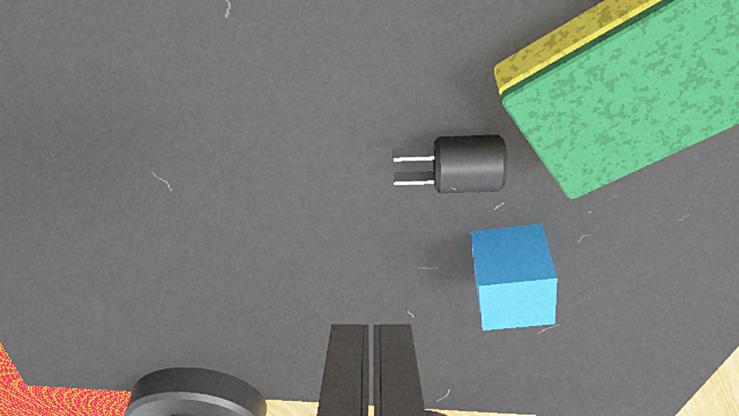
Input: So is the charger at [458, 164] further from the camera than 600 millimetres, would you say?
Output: No
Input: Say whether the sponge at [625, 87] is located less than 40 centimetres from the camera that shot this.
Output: Yes
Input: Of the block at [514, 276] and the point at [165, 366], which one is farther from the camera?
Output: The point at [165, 366]
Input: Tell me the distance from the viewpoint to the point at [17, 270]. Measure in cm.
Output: 31 centimetres
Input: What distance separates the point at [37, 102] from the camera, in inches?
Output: 9 inches
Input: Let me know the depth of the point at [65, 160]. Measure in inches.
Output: 10 inches
